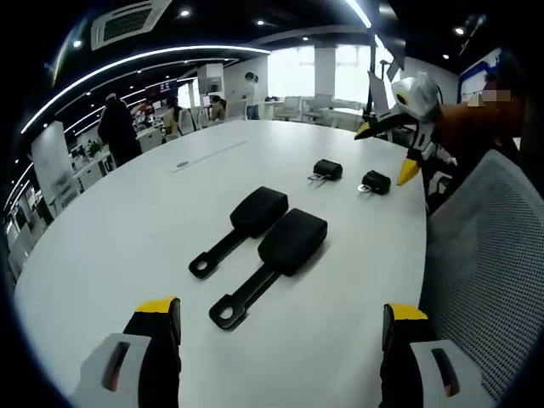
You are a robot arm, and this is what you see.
The picture puts pixel (291, 221) at a depth of 8.1 inches.
The actual distance between pixel (296, 99) and pixel (378, 257) is close to 151.5 inches.
Relative to the camera, pixel (317, 105) sits at a depth of 117.9 inches.
Pixel (378, 257) has a depth from the camera of 7.7 inches.
The z-distance from the camera to pixel (177, 285) is 6.7 inches.
